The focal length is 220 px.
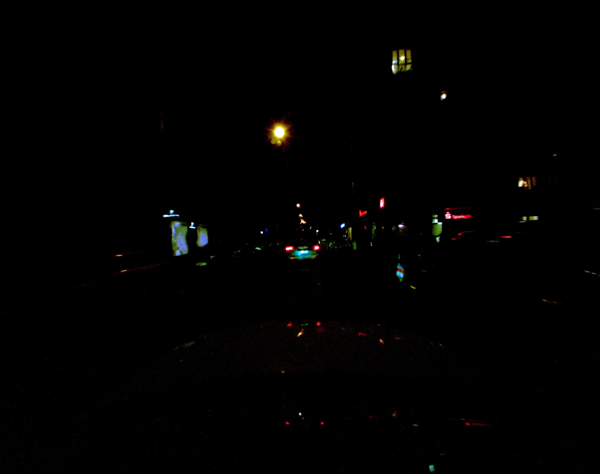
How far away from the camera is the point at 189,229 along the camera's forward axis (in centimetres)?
1763

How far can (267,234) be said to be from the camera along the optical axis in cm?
5189

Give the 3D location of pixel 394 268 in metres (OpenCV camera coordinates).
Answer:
(2.11, 0.76, 5.28)

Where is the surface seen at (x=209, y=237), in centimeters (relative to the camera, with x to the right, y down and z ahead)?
(-897, 18, 2130)

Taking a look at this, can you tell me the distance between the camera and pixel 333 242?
2634 cm

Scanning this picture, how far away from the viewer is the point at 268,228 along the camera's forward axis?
55446 mm

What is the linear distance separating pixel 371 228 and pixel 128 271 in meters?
28.1

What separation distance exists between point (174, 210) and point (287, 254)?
8270mm

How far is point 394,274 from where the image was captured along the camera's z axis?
17.3ft

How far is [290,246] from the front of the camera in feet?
38.7

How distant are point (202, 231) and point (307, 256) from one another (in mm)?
13462

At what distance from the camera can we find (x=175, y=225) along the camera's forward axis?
1730 cm

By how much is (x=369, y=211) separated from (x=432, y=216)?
731cm

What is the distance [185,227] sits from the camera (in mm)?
17391

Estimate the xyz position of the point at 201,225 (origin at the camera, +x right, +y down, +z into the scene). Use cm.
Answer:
(-952, -91, 2074)

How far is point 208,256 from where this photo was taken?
38.3ft

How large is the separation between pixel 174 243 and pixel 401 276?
17116 mm
